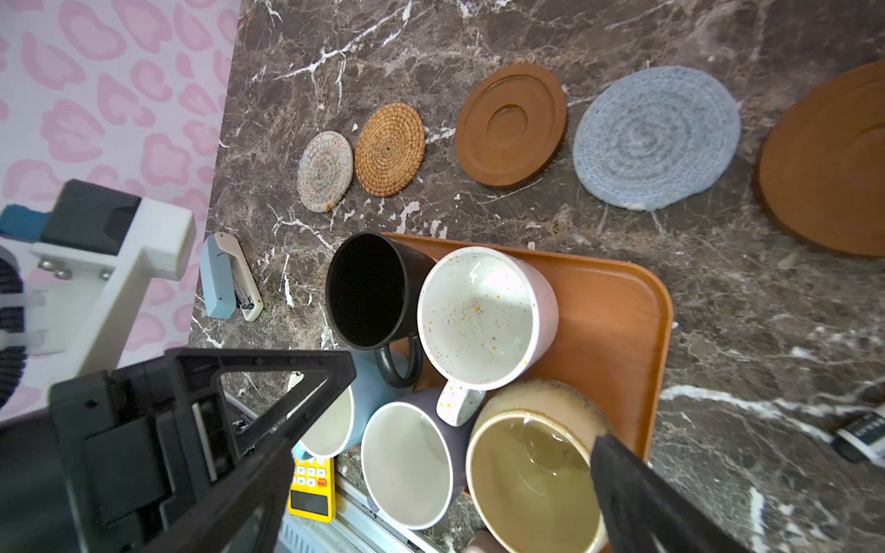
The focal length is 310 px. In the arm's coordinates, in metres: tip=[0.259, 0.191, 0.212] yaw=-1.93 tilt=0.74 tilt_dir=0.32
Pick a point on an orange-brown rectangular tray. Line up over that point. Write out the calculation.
Orange-brown rectangular tray: pixel (606, 354)
Spot straight below the gripper: (556, 360)
Gap right in the picture ~ 0.040 m
Gap up in the picture ~ 0.008 m
Picture right, in the arm's axes = (cos(yaw), sin(yaw)) = (cos(-1.93), sin(-1.93)) = (-0.352, -0.936)
Picture up, in the arm's axes = (-sin(yaw), cos(yaw)) = (0.936, -0.352)
Move = gap right * picture right + gap up * picture up = 0.040 * (-0.352, -0.936) + 0.008 * (0.936, -0.352) = (-0.007, -0.040) m
Target = tip + move = (0.259, 0.191) + (-0.007, -0.040) = (0.252, 0.151) m
Length of the move = sqrt((-0.007)**2 + (-0.040)**2) = 0.041 m
Already lined up (within 0.02 m)? 0.041 >= 0.02, so no
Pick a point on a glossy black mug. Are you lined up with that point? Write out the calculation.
Glossy black mug: pixel (379, 271)
Spot straight below the gripper: (556, 360)
Gap right in the picture ~ -0.156 m
Gap up in the picture ~ 0.076 m
Picture right, in the arm's axes = (cos(yaw), sin(yaw)) = (cos(-1.93), sin(-1.93)) = (-0.352, -0.936)
Picture up, in the arm's axes = (-sin(yaw), cos(yaw)) = (0.936, -0.352)
Move = gap right * picture right + gap up * picture up = -0.156 * (-0.352, -0.936) + 0.076 * (0.936, -0.352) = (0.126, 0.119) m
Target = tip + move = (0.259, 0.191) + (0.126, 0.119) = (0.385, 0.310) m
Length of the move = sqrt(0.126**2 + 0.119**2) = 0.173 m
Lined up (within 0.02 m)? 0.173 >= 0.02, so no
